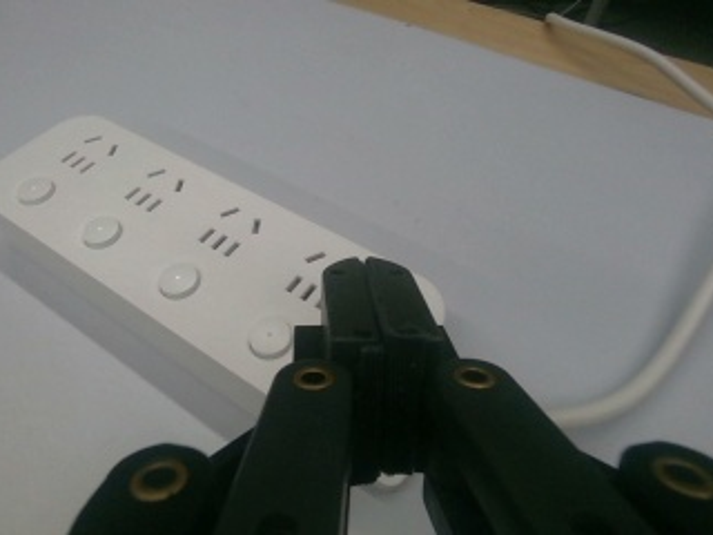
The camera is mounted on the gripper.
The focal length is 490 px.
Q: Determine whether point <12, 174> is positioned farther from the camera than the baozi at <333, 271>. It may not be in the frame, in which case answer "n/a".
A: n/a
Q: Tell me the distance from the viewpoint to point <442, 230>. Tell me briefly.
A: The camera is 23.9 cm from point <442, 230>.
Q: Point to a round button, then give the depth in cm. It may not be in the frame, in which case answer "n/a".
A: <179, 277>, 17.3 cm
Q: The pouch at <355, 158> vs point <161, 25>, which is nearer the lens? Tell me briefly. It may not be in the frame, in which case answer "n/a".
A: n/a
